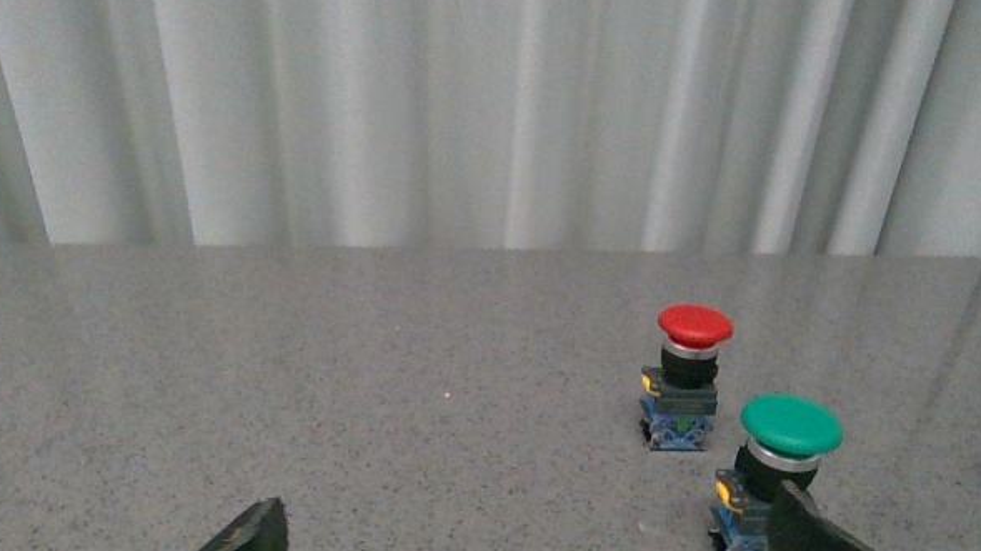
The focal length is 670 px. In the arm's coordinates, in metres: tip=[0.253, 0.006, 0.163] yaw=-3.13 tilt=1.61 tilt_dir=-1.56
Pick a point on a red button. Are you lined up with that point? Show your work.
Red button: at (687, 375)
Where the gripper would land if it went straight down: below the picture
Offset right in the picture ≈ 0.116 m
Offset up in the picture ≈ 0.232 m
Picture right, in the arm's axes = (cos(yaw), sin(yaw)) = (cos(-3.13), sin(-3.13)) = (-1.000, -0.012)
Picture up, in the arm's axes = (-sin(yaw), cos(yaw)) = (0.012, -1.000)
Move = offset right * picture right + offset up * picture up = 0.116 * (-1.000, -0.012) + 0.232 * (0.012, -1.000) = (-0.113, -0.233) m
Target = tip + move = (0.253, 0.006) + (-0.113, -0.233) = (0.140, -0.227) m
Length of the move = sqrt((-0.113)^2 + (-0.233)^2) = 0.259 m
Lined up (within 0.02 m)? 0.259 >= 0.02, so no
